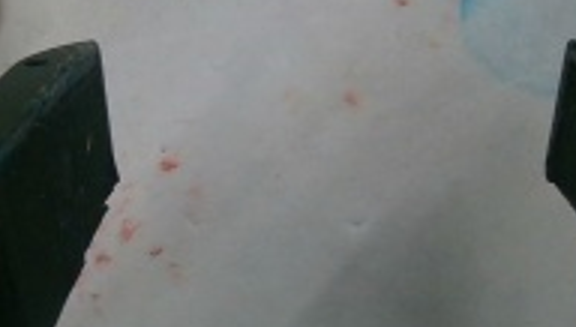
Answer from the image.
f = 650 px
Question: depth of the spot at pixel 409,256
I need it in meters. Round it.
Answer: 0.13 m

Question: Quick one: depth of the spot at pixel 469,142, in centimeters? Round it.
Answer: 14 cm

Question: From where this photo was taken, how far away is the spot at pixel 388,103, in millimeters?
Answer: 149 mm

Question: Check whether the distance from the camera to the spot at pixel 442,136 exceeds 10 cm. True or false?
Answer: True

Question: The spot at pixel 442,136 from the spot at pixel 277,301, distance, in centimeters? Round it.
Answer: 5 cm

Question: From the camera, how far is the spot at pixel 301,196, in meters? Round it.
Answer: 0.14 m

